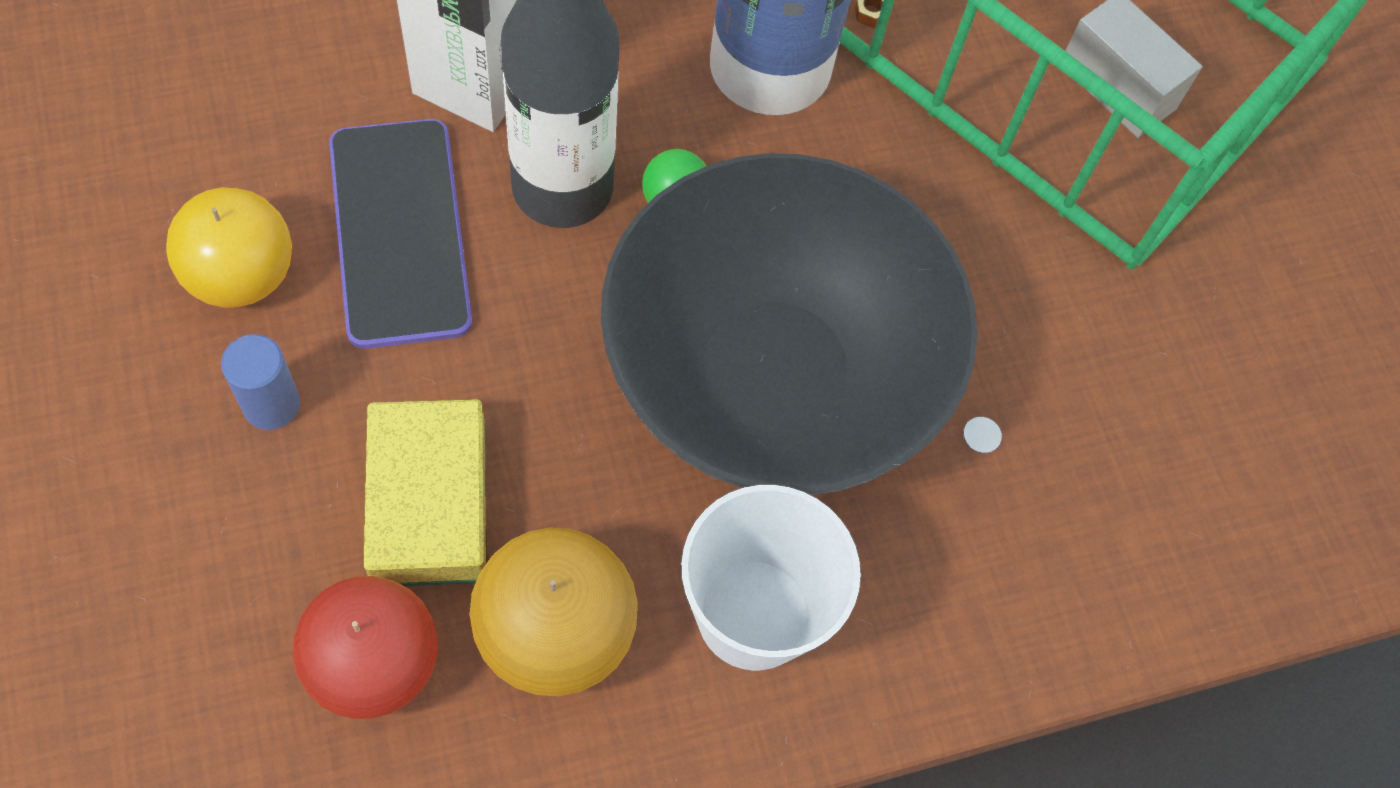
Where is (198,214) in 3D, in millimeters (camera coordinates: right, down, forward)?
(-265, -95, 811)

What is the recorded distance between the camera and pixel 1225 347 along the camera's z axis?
89.1 centimetres

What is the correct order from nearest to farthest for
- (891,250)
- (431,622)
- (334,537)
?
1. (431,622)
2. (334,537)
3. (891,250)

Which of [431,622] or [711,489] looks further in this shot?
[711,489]

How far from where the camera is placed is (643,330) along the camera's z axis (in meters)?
0.840

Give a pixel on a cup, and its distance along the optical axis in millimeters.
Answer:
[769,575], 810 millimeters

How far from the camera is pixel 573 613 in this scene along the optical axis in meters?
0.722

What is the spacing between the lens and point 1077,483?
0.849 metres

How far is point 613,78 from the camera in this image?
788 mm

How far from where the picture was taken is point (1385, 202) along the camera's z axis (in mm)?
941

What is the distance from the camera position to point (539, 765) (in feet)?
2.511

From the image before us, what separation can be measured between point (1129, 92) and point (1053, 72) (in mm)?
55

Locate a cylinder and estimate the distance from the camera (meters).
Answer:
[261,381], 0.777 meters

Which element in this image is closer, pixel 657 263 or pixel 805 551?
pixel 805 551

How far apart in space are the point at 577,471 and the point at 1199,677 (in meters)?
0.347

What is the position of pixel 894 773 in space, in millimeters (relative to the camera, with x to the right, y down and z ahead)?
(100, 195, 788)

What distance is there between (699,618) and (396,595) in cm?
14.7

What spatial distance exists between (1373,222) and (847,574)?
433mm

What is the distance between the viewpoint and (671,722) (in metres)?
0.779
